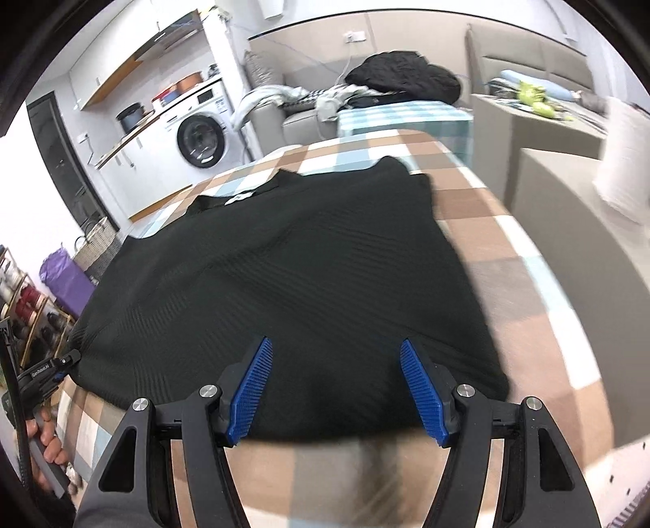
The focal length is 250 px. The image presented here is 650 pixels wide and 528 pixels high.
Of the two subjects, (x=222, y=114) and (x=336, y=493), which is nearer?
(x=336, y=493)

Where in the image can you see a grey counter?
(561, 195)

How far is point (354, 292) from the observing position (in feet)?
0.66

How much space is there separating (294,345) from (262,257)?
5.09 inches

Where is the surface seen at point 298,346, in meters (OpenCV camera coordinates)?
(-0.024, 0.049, 0.177)

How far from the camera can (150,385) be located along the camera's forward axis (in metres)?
0.18

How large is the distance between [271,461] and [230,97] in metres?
2.42

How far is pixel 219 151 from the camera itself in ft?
6.17

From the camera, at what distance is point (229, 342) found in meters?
0.20

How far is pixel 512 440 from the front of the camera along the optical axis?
5.6cm

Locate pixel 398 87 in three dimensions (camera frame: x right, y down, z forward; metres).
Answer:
(0.462, -1.340, 1.303)

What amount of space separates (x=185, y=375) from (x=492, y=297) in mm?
273

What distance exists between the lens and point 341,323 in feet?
0.60

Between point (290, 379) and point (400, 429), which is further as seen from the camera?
point (290, 379)

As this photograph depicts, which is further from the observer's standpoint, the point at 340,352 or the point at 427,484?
the point at 340,352

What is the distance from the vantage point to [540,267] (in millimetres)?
179

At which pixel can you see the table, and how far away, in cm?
(524, 284), 17.3 cm

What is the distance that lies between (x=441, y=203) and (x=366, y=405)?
9.69 inches

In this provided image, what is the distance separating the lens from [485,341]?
0.14 m
